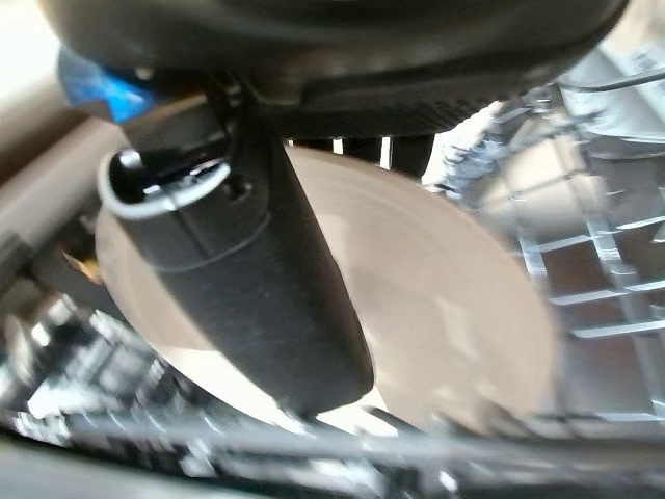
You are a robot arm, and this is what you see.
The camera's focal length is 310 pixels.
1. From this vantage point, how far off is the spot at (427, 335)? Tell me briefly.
0.132 m from the camera.
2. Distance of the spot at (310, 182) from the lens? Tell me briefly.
0.110 m.
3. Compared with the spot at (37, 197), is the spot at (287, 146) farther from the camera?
no
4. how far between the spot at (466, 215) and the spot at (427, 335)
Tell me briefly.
That's roughly 0.052 m.
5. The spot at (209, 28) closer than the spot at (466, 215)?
yes
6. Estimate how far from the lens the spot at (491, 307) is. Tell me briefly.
The depth is 0.120 m.
